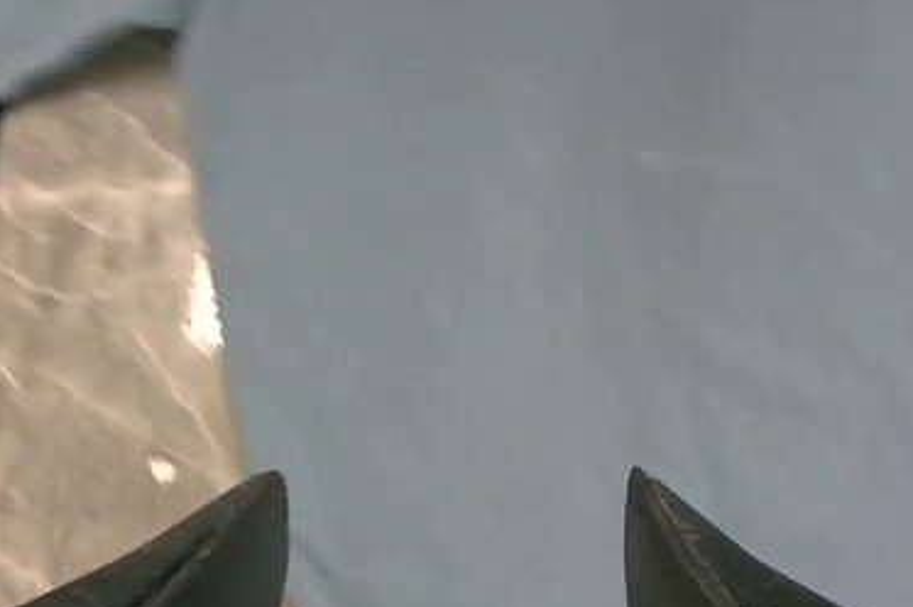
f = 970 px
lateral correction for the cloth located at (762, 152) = right
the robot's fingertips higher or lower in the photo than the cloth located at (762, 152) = lower
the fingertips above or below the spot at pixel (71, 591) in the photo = above
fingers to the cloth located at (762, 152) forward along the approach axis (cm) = 17.8
